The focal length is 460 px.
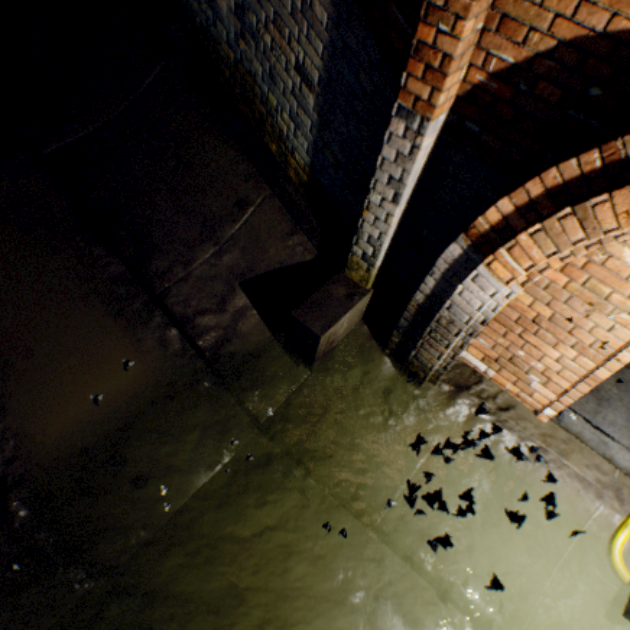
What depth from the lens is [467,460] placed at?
389 centimetres

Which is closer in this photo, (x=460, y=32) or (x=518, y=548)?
(x=460, y=32)

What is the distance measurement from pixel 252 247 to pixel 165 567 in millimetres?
2694

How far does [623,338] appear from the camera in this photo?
3.19 m

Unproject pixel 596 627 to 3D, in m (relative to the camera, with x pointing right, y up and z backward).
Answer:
(2.08, -2.33, -3.37)

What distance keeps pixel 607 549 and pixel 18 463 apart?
4.45m

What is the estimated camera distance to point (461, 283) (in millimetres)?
3165

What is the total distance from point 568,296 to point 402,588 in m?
2.49

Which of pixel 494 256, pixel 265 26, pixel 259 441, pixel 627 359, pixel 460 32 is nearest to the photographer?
pixel 460 32

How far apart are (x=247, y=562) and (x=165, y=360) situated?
5.66 feet

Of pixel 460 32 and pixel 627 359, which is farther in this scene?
pixel 627 359

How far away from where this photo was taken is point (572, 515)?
367cm

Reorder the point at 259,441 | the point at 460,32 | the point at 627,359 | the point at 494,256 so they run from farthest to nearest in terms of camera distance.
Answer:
the point at 259,441
the point at 627,359
the point at 494,256
the point at 460,32

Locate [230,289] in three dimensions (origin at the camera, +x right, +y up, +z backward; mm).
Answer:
(-760, 215, -4120)

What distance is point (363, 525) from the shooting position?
370cm

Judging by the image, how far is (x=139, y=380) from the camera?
3668mm

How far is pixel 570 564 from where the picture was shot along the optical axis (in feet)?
11.7

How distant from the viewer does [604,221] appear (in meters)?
2.39

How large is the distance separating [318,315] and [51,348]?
2066mm

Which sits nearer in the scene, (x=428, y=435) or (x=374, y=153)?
(x=374, y=153)

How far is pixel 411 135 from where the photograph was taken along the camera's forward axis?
9.67ft

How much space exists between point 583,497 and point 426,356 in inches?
65.9

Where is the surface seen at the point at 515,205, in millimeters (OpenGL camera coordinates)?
(1128, 609, -2694)
